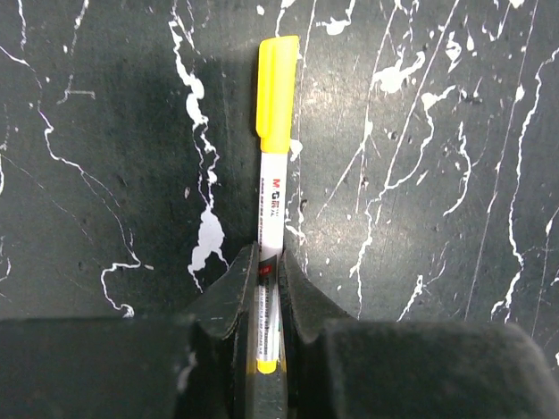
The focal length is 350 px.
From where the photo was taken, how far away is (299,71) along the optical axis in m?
0.133

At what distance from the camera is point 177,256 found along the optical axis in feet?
0.485

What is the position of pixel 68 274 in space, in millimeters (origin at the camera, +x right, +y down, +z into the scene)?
(-89, 27, 145)

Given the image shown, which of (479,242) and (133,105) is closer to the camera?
(133,105)

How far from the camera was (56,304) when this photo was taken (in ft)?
0.484

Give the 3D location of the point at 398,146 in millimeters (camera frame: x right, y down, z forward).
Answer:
(49, -26, 146)

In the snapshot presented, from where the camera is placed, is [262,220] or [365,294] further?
[365,294]

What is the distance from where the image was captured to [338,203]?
0.491 feet

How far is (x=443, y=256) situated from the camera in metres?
0.163

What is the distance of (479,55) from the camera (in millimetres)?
139

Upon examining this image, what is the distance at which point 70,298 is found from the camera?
14.8 cm

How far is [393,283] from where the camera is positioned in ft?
0.537

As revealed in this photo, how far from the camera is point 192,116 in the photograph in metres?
0.133

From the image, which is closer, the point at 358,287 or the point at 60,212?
the point at 60,212

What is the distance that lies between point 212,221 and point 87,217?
0.164ft

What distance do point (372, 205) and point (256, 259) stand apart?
0.059m

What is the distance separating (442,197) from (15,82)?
17.4 centimetres

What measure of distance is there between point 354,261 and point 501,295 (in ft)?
0.259

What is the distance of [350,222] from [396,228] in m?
0.022

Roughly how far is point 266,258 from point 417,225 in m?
0.070

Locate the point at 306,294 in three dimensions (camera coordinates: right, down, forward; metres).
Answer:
(0.007, 0.022, 0.091)
